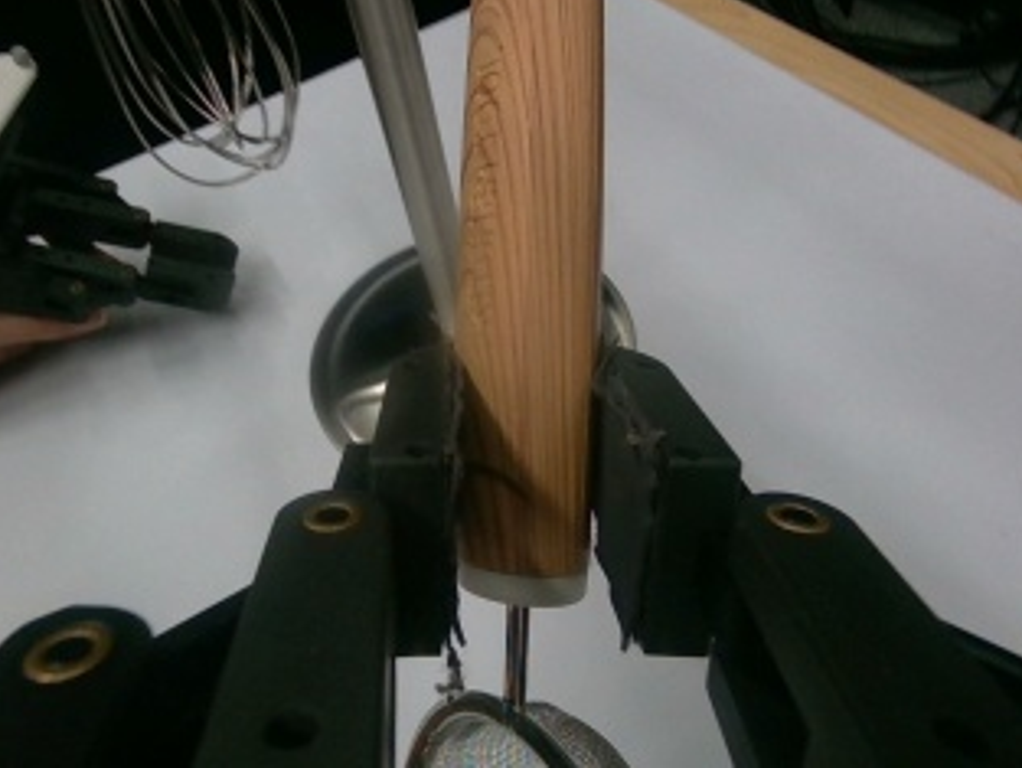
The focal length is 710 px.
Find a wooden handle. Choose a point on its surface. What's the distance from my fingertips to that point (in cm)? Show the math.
Where the fingertips would meet: at (508, 416), depth ~ 11.2 cm
Wooden handle: at (530, 279), depth ~ 9.5 cm
Forward = object depth - fingertip depth = 9.5 - 11.2 = -1.7 cm
Right of the fingertips ~ 0.2 cm
Down from the fingertips ~ -1.9 cm
Straight-line distance = sqrt(forward**2 + right**2 + down**2) = sqrt((-1.7)**2 + 0.2**2 + (-1.9)**2) = 2.6 cm
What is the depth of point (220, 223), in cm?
40.9
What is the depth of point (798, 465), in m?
0.27
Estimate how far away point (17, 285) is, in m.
0.29
